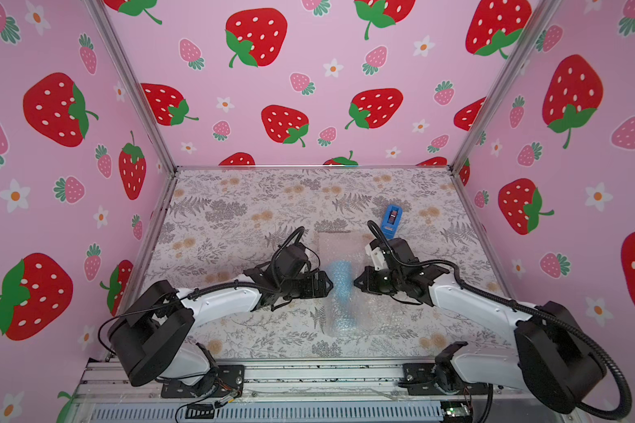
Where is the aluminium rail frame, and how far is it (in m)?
(287, 379), 0.770 m
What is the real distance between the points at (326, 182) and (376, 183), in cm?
20.3
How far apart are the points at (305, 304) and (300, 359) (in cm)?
14.5
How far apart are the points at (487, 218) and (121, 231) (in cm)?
128.3
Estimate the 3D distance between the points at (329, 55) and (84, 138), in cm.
72.9
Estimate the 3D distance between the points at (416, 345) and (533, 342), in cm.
43.8
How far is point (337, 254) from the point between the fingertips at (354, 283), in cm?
9.4
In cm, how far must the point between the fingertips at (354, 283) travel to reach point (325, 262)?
10.2
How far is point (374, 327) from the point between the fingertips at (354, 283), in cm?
13.0
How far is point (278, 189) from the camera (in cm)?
116.9
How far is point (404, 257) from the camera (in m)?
0.694
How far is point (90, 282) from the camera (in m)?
0.791
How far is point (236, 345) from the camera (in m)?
0.810
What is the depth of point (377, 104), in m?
1.061
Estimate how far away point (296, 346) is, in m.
0.812
